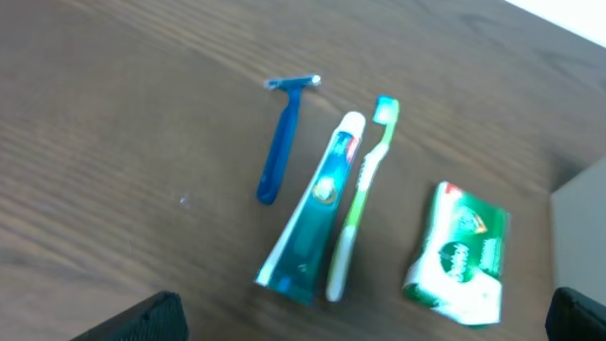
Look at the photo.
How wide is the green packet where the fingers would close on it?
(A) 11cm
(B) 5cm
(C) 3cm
(B)
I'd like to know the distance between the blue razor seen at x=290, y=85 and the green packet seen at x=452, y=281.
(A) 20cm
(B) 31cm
(A)
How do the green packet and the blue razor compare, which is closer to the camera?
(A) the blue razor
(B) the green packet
(B)
